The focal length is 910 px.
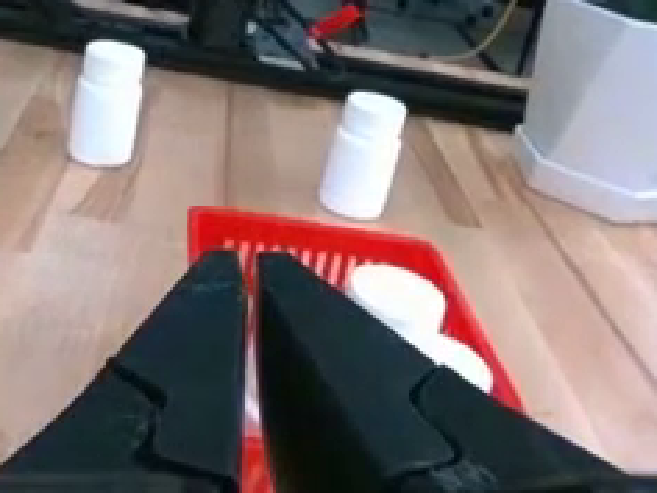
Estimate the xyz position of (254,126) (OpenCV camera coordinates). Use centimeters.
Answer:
(-5.5, -8.8, 65.9)

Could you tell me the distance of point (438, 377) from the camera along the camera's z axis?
77 millimetres

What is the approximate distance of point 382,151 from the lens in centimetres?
54.8

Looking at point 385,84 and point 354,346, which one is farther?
point 385,84

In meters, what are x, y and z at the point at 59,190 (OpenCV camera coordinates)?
(-0.152, -0.031, 0.500)

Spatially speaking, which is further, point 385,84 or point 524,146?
point 385,84

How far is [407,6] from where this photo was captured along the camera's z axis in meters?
3.92

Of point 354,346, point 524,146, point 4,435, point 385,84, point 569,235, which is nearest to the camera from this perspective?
point 354,346

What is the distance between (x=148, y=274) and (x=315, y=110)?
0.999 ft

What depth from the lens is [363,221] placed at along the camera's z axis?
0.57 m

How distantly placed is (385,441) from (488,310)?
444 millimetres

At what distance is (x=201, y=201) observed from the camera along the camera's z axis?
53.3cm

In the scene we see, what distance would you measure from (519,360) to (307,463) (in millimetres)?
398

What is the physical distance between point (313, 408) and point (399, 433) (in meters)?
0.01

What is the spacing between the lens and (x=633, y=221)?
26.12 inches

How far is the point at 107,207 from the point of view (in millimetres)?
497

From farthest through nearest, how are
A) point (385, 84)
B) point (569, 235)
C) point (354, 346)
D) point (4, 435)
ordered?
1. point (385, 84)
2. point (569, 235)
3. point (4, 435)
4. point (354, 346)

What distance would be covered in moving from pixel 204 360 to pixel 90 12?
0.72 m

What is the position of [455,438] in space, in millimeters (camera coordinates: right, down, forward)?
(8, 13, 67)

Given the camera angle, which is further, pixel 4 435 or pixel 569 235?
pixel 569 235

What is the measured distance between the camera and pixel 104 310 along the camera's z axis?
0.41 meters

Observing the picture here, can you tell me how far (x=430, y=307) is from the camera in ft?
1.05
